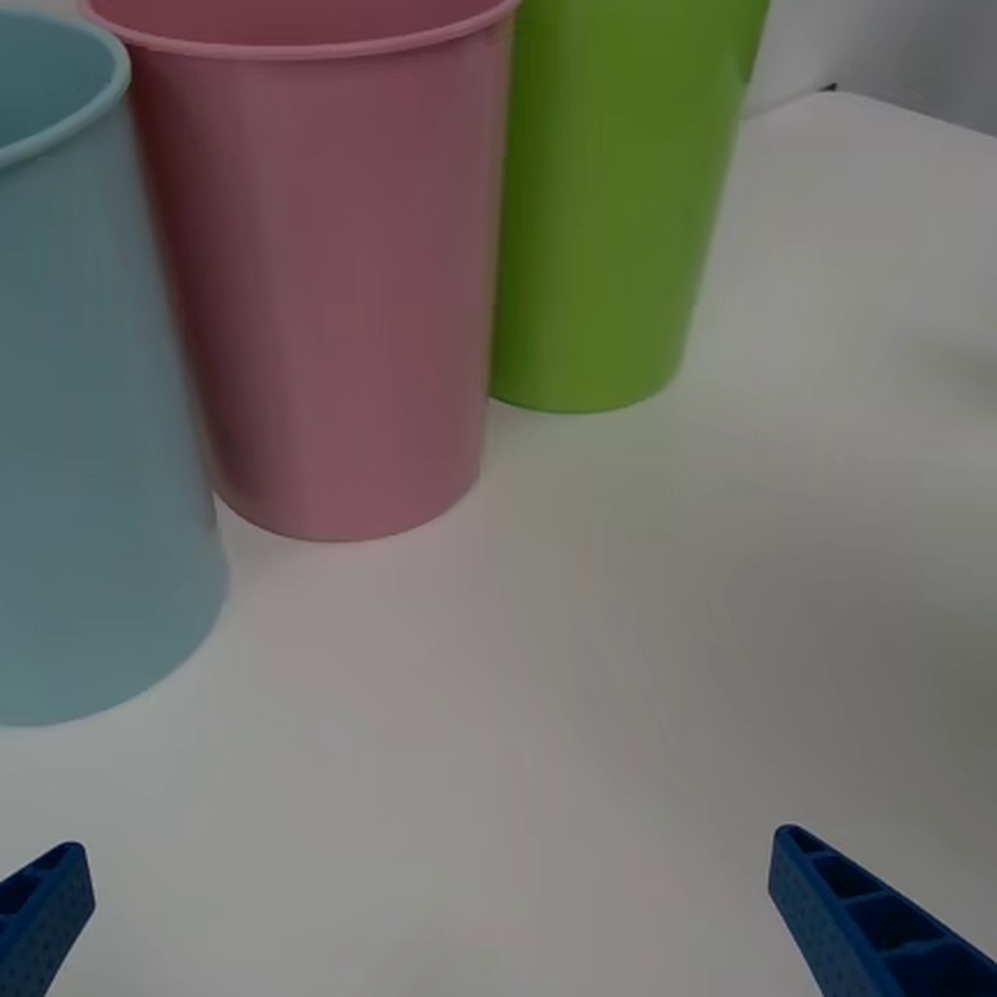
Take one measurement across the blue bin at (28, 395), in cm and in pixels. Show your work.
Actual size ≈ 26.1 cm
Edge pixels: (58, 21), (58, 721)
Size in pixels = 721 − 21 = 700 px
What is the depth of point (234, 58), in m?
0.285
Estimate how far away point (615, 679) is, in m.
0.396
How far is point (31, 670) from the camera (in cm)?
35.6
